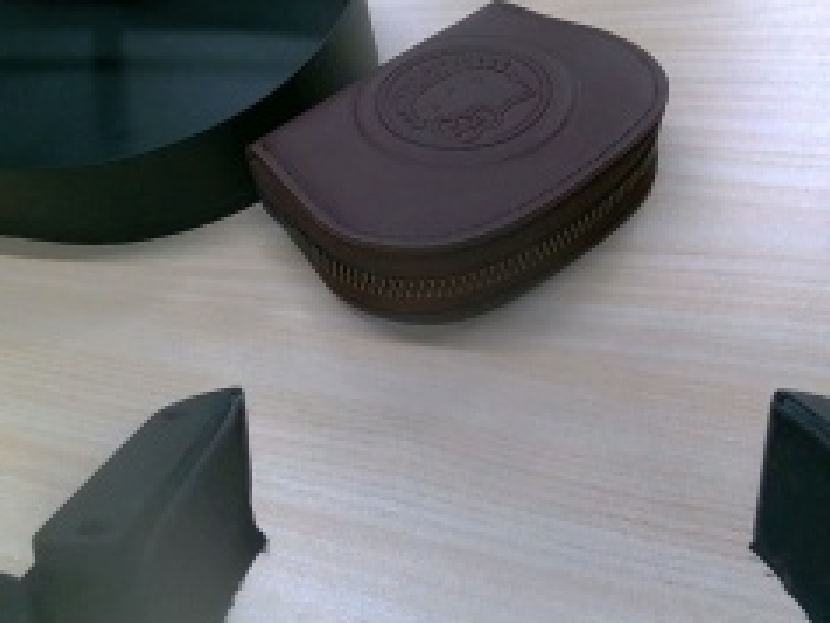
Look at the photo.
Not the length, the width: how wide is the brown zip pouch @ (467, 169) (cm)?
Something like 10.8 centimetres.
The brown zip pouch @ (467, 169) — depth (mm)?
188 millimetres or so.
